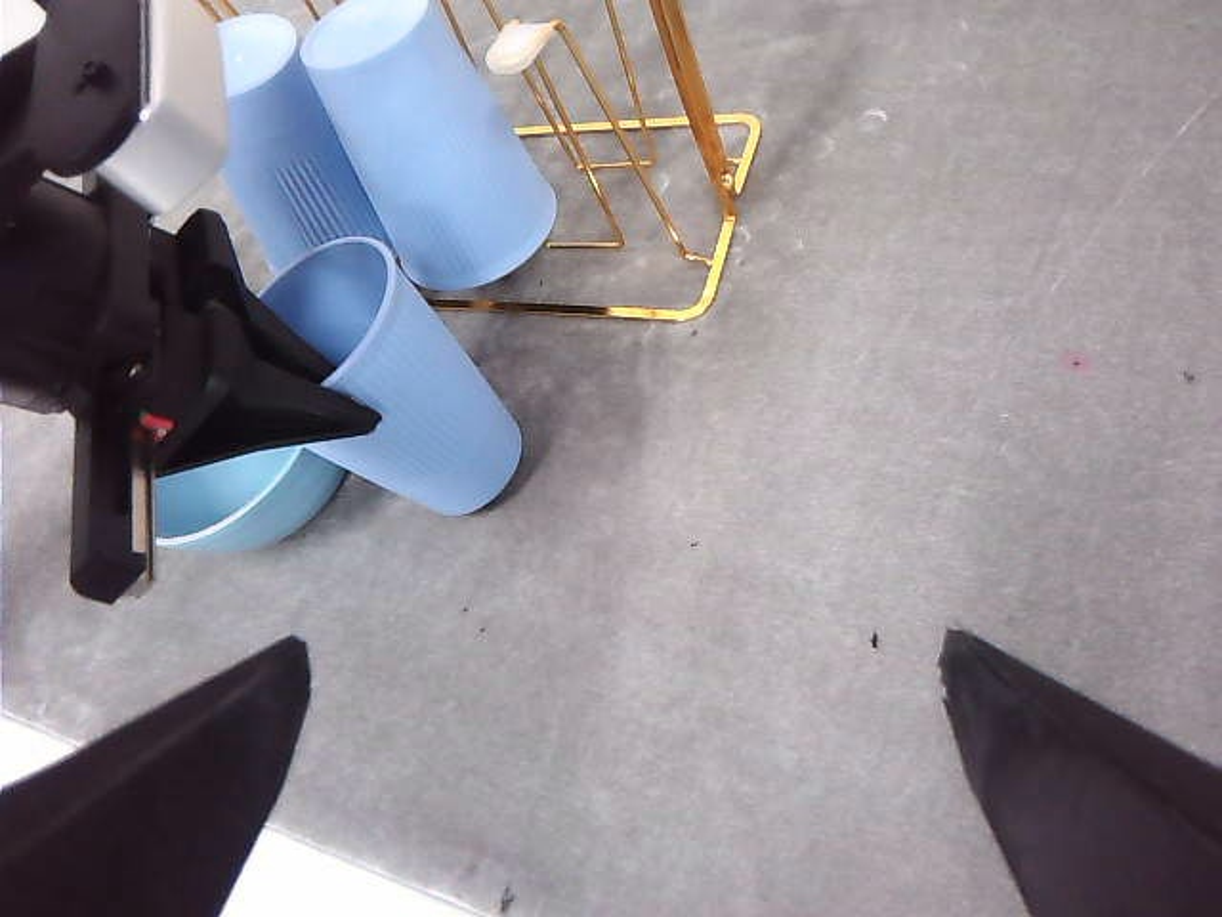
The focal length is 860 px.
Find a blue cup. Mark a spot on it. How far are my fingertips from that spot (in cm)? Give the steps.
Where the fingertips would meet: pixel (633, 662), depth ≈ 12.3 cm
Blue cup: pixel (464, 201), depth ≈ 37.3 cm
Forward = object depth − fingertip depth = 37.3 − 12.3 = 25.0 cm
Right of the fingertips ≈ -7.1 cm
Down from the fingertips ≈ -14.0 cm
Total distance = √(forward² + right² + down²) = √(25.0² + (-7.1)² + (-14.0)²) = 29.5 cm
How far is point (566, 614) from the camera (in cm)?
35.4
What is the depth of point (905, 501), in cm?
32.6
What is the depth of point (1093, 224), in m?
0.35
